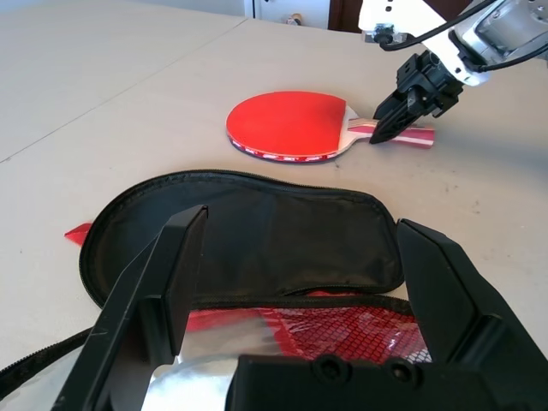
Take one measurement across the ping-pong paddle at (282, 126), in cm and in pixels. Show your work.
Real size ≈ 17.9 cm
Edge pixels: (227, 126), (374, 126)
Size in pixels = 374 - 227 = 147 px
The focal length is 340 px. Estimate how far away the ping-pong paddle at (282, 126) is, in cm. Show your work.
Depth = focal length * real size / size in pixels = 340 * 17.9 / 147 = 41.4 cm
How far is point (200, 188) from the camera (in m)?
0.344
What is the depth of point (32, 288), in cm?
28.5
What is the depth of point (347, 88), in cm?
49.6
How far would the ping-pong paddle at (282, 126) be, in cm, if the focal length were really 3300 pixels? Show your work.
Depth = focal length * real size / size in pixels = 3300 * 17.9 / 147 = 401.8 cm
